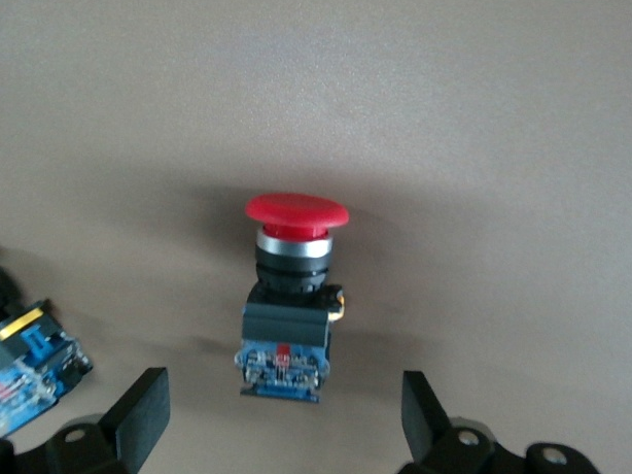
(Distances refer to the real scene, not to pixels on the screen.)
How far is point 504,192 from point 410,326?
0.070 m

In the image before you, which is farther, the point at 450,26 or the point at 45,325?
the point at 45,325

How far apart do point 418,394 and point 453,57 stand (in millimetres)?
127

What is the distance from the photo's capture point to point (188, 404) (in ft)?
0.628

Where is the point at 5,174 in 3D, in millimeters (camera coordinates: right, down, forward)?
(-136, -27, 173)

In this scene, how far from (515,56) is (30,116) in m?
0.202

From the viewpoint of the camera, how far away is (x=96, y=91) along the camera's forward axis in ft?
0.540

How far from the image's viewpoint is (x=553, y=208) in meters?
0.166

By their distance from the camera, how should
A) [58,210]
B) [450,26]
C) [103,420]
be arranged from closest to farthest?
[103,420] → [450,26] → [58,210]

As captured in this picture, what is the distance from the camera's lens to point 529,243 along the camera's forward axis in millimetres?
169

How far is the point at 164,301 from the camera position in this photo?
182 millimetres

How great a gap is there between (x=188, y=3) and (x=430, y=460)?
0.580 feet

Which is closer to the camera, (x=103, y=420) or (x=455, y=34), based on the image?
(x=103, y=420)

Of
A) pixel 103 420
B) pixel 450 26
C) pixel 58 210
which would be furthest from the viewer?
pixel 58 210

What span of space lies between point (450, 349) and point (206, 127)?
0.475ft

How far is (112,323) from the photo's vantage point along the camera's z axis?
0.606ft

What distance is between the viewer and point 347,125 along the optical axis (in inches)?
6.42

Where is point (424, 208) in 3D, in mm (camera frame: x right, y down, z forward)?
(46, -12, 168)

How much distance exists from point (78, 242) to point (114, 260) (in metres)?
0.018

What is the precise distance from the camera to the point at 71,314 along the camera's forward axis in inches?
7.28

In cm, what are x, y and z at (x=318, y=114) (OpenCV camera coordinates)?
(0.1, -5.0, 16.3)

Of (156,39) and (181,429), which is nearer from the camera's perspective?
(156,39)

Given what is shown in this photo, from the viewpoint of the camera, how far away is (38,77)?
0.165 meters
